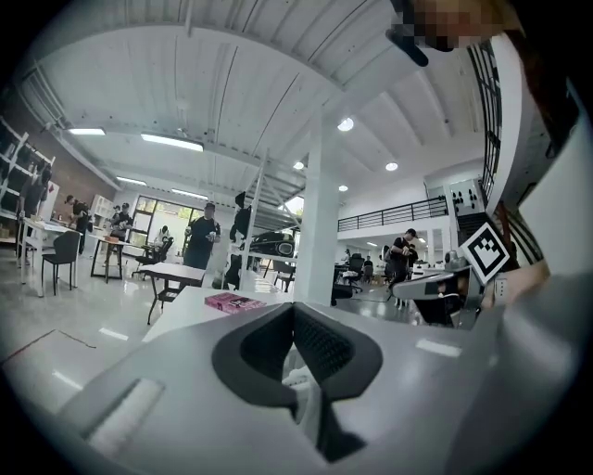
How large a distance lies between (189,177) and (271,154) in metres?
2.901

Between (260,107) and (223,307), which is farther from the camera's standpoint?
(260,107)

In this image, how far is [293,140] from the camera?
6.870 ft

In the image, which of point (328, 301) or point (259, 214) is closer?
point (328, 301)

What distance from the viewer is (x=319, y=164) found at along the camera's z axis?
122.0cm

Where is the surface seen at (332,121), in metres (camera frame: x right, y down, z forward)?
(0.474, -1.404, 1.423)

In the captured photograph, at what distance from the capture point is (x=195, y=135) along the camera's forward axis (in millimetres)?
1983

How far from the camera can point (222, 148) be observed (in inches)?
90.88

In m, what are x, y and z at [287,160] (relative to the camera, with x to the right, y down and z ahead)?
(-0.110, -1.351, 2.330)

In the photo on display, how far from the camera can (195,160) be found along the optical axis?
2759 millimetres

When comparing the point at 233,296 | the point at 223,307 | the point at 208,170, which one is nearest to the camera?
the point at 223,307

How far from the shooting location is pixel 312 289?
3.366ft

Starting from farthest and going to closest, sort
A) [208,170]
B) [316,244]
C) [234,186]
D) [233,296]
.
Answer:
[234,186], [208,170], [316,244], [233,296]

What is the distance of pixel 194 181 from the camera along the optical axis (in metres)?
3.675

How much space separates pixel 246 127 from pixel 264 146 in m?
0.501

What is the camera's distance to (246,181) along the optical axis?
3.705 metres

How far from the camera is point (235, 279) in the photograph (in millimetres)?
1019

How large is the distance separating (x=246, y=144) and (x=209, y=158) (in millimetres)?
1091

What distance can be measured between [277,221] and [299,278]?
81.4 cm

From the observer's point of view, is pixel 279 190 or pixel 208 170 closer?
pixel 279 190

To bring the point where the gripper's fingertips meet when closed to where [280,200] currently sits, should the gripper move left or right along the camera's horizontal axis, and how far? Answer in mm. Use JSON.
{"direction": "left", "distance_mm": 132}

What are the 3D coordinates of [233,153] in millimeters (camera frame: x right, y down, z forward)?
(-1184, -1620, 2419)

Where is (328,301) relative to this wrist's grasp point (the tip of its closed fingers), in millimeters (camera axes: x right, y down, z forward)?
(282, 500, 984)

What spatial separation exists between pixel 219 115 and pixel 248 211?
192.6cm

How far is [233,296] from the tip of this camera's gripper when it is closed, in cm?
68.5

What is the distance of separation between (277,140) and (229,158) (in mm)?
1007

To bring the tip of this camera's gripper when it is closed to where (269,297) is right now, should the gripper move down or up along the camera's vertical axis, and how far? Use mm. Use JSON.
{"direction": "down", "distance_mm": 360}
